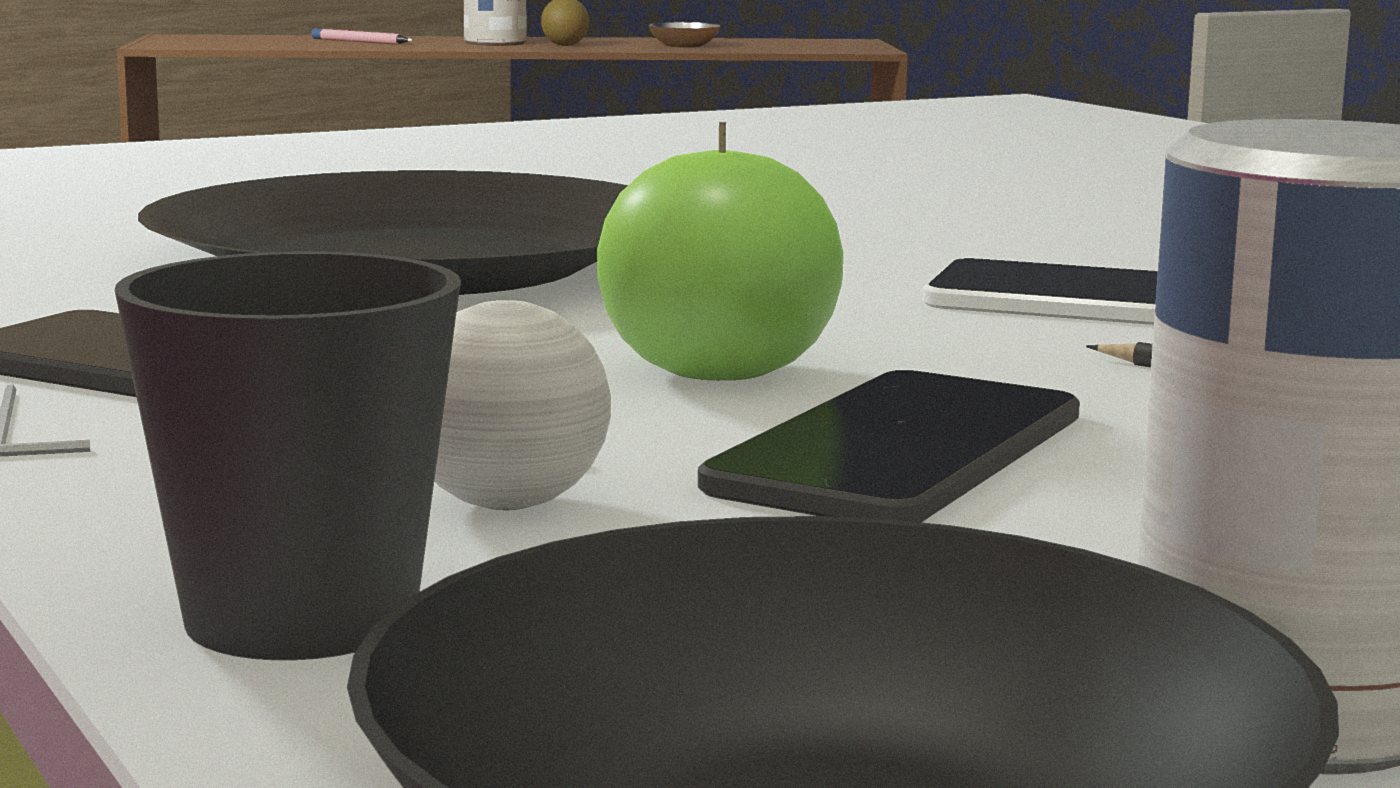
The camera sees the plate at column 404, row 220 at a depth of 991 mm.
Of the two, the cup at column 291, row 438 and the surface at column 666, row 363, the farther is the surface at column 666, row 363.
Between the surface at column 319, row 37 and the surface at column 775, row 218, the greater distance from the camera belongs to the surface at column 319, row 37.
The camera depth at the phone at column 890, row 447 is 615 mm.
Between the surface at column 738, row 511 and the surface at column 1165, row 144, the greater distance from the camera belongs to the surface at column 1165, row 144.
The z-distance from the camera to the ball at column 520, row 407 is 548 mm.
